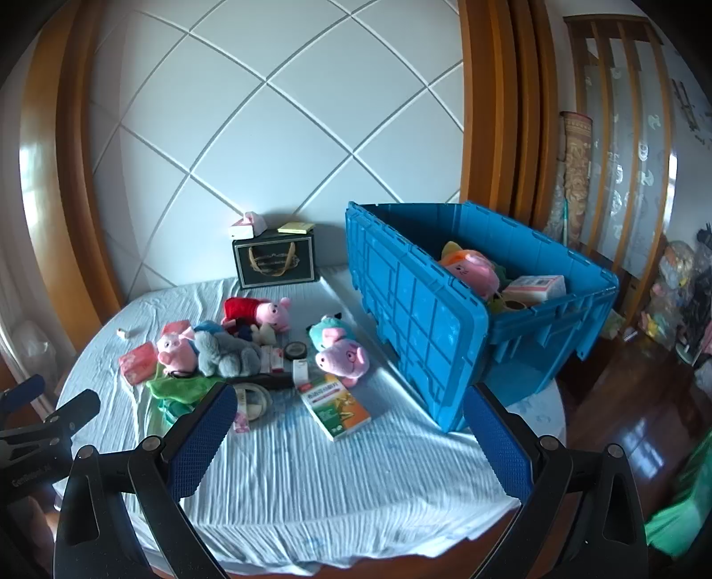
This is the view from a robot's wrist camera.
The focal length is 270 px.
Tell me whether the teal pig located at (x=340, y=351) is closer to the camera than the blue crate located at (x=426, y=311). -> No
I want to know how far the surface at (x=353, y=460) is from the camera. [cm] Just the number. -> 41.1
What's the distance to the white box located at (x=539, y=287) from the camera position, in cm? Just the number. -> 42.1
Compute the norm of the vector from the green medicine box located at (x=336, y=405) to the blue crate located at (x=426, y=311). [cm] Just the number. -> 25.9
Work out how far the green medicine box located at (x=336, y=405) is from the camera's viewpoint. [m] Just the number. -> 0.491
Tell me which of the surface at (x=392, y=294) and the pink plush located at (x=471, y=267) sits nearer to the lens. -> pink plush located at (x=471, y=267)
